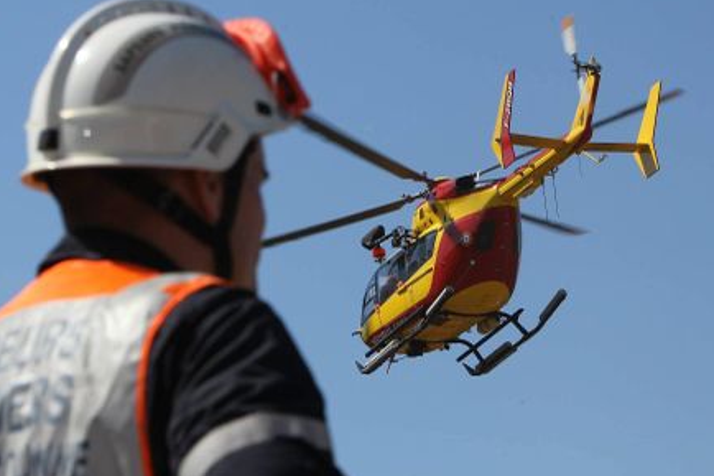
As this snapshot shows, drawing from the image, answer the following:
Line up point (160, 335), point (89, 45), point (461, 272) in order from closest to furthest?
1. point (160, 335)
2. point (89, 45)
3. point (461, 272)

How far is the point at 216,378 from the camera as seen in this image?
7.28ft

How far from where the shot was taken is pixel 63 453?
2.34 metres

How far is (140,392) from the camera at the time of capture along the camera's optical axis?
2288 mm

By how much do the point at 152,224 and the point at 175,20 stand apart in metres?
0.38

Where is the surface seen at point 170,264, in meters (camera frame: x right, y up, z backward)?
(-0.31, -0.04, -2.65)

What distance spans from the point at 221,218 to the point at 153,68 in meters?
0.27

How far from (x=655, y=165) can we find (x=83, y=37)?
126 ft

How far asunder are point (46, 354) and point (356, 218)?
33911 millimetres

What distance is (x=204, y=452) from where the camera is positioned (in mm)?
2167

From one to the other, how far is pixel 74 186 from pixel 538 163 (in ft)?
106

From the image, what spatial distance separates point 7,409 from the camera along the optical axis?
8.07ft

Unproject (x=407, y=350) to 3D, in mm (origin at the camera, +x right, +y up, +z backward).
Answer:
(1081, -2412, -35057)

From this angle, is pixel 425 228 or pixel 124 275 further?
pixel 425 228

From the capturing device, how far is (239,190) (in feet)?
9.02

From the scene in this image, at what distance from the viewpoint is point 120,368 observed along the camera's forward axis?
2.31m

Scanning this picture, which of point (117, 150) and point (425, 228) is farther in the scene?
point (425, 228)

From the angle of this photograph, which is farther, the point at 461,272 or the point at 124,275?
the point at 461,272

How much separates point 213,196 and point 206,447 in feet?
2.09

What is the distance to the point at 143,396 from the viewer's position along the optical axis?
2.28m

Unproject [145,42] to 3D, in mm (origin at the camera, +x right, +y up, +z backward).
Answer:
(-352, 326, -2693)

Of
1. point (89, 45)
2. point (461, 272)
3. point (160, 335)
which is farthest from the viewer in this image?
point (461, 272)

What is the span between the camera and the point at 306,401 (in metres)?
2.22
